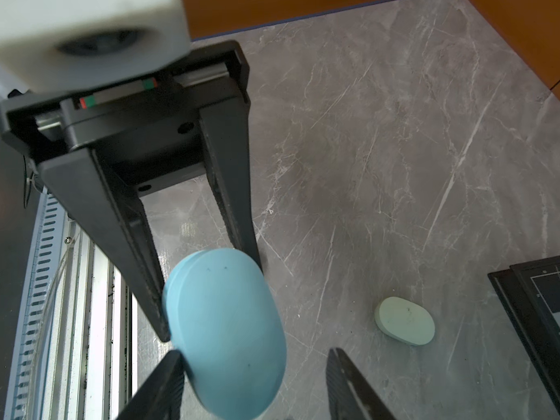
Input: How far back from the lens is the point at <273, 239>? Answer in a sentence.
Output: The point at <273, 239> is at a depth of 38.0 cm.
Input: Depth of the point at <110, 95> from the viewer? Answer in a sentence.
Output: Along the camera's viewing axis, the point at <110, 95> is 10.1 cm out.
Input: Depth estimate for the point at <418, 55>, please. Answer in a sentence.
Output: The point at <418, 55> appears at a camera distance of 53.6 cm.
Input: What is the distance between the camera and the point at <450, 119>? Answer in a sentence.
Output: The depth at the point at <450, 119> is 47.2 cm.
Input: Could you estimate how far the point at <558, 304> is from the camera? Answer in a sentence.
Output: Measured from the camera, the point at <558, 304> is 32.0 cm away.
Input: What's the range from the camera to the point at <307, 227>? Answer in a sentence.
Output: From the viewpoint of this photo, the point at <307, 227> is 38.8 cm away.
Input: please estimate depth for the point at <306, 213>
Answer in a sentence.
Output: The distance between the lens and the point at <306, 213> is 39.7 cm.
